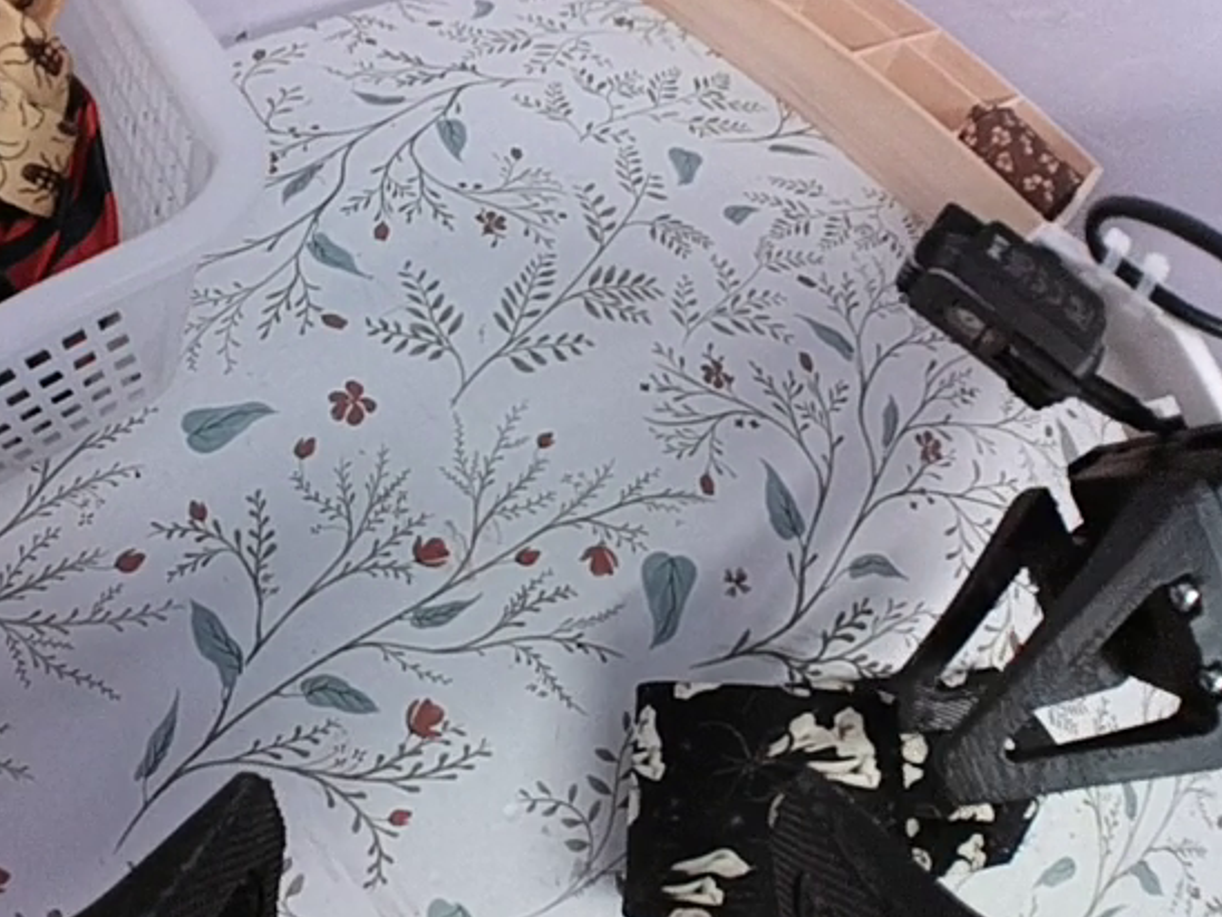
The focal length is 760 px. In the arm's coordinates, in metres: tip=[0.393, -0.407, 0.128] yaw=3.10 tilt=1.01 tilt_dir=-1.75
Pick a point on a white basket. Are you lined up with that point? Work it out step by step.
White basket: pixel (188, 168)
Spot straight below the gripper: (438, 834)
Gap right in the image ≈ -0.087 m
Gap up in the image ≈ 0.153 m
Image right, in the arm's axes = (cos(yaw), sin(yaw)) = (cos(3.10), sin(3.10)) = (-0.999, 0.042)
Image up, in the arm's axes = (-sin(yaw), cos(yaw)) = (-0.042, -0.999)
Move = gap right × image right + gap up × image up = -0.087 × (-0.999, 0.042) + 0.153 × (-0.042, -0.999) = (0.080, -0.157) m
Goal = tip + move = (0.393, -0.407) + (0.080, -0.157) = (0.473, -0.564) m
Length of the move = √(0.080² + (-0.157)²) = 0.176 m
Lined up (within 0.02 m)? 0.176 ≥ 0.02, so no
